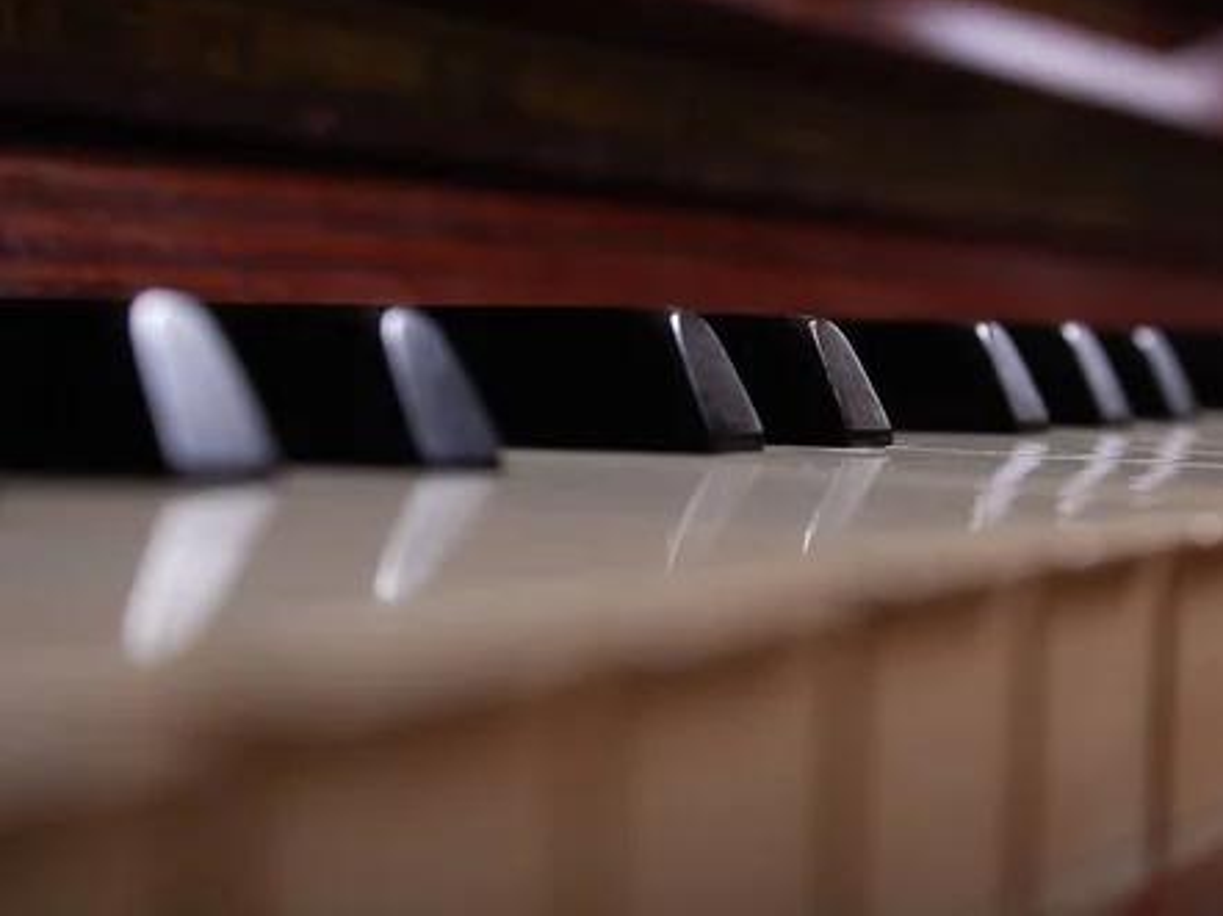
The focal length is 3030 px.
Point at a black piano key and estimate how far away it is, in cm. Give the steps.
Position in the image: (604, 377)
Edge pixels: (430, 311), (753, 408)
Size in pixels = sqrt((753 - 430)^2 + (408 - 311)^2) = 337 px
True size ≈ 2.8 cm
Depth = focal length * true size / size in pixels = 3030 * 2.8 / 337 = 25.2 cm
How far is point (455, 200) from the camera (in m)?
0.334
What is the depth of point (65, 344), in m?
0.210
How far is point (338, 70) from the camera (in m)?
0.308
